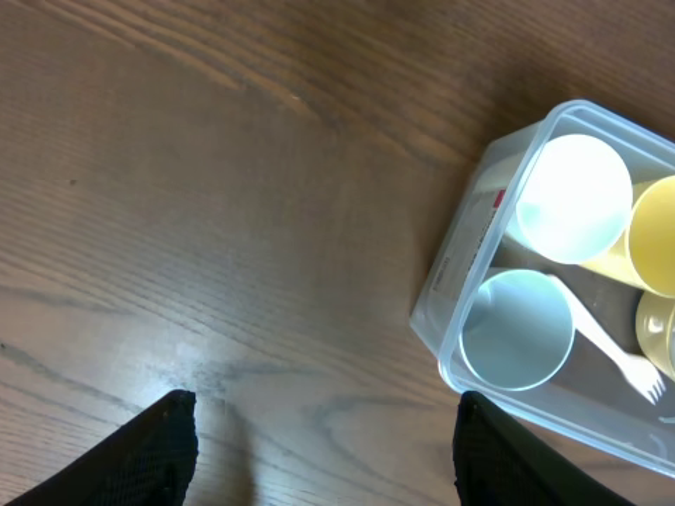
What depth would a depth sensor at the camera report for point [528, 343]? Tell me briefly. Roughly 31.3 cm from the viewpoint.
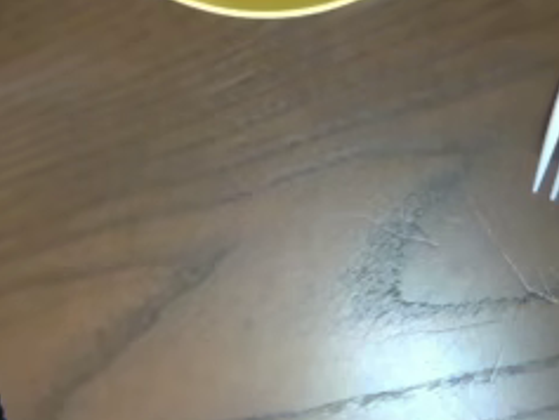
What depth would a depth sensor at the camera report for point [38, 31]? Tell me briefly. Roughly 24.6 cm from the viewpoint.
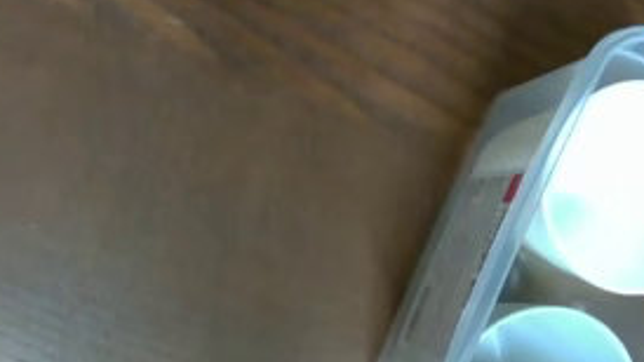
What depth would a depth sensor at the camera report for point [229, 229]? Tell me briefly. Roughly 34.9 cm from the viewpoint.
